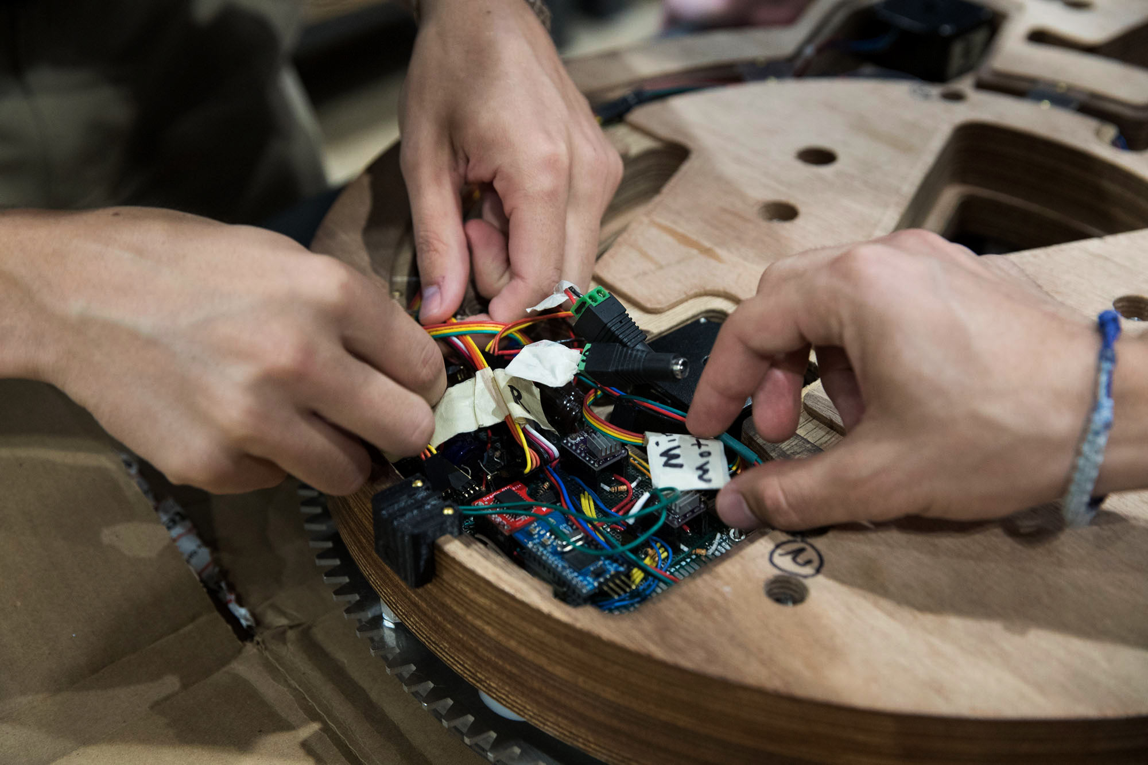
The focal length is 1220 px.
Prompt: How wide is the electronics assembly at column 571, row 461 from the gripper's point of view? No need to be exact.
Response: approximately 15 centimetres

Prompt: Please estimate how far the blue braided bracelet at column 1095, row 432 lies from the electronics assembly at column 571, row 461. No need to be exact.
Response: approximately 19 centimetres

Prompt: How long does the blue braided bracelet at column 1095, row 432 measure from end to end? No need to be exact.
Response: approximately 7 centimetres

